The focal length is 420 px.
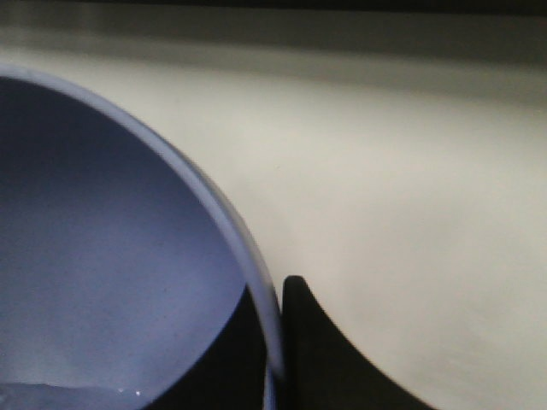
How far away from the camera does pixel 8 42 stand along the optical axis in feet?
1.428

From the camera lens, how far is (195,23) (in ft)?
1.085

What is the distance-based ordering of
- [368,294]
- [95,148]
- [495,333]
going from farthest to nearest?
[368,294], [495,333], [95,148]

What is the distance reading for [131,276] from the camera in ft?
0.493

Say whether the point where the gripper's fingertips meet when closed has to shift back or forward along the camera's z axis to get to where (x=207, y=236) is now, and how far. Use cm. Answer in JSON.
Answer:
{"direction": "forward", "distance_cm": 2.7}

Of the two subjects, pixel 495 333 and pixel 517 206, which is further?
pixel 495 333

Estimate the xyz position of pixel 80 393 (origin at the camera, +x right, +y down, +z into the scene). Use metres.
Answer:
(-0.070, 0.070, 0.150)

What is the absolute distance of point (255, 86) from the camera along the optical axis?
0.328 m

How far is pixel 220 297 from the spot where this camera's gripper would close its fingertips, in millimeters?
35

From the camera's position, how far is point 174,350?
149 millimetres

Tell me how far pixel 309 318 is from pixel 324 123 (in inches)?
9.37

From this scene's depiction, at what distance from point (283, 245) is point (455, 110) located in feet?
0.573

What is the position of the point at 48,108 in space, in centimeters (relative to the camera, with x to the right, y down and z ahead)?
(-7.0, -2.7, 13.0)

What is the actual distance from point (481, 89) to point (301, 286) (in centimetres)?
21.3

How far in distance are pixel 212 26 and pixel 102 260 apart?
23.4 centimetres

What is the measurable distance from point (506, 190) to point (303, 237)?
15.4cm

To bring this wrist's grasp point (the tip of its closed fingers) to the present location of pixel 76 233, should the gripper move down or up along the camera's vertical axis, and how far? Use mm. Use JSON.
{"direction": "up", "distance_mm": 18}

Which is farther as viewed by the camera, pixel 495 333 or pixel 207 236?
pixel 495 333

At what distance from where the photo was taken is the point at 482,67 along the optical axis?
0.837 ft

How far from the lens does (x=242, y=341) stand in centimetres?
8.2

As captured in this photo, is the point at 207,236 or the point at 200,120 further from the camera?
the point at 200,120

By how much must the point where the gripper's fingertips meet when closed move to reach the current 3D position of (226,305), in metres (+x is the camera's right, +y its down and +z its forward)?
(-0.018, 0.006, 0.028)

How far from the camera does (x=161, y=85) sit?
0.369 m

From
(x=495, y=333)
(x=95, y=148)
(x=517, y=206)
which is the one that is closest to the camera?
(x=95, y=148)

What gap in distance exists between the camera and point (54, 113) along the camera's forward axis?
0.429 feet

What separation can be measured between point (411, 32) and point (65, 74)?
0.330 meters

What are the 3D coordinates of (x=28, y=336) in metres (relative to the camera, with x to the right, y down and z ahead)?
(-0.089, 0.050, 0.151)
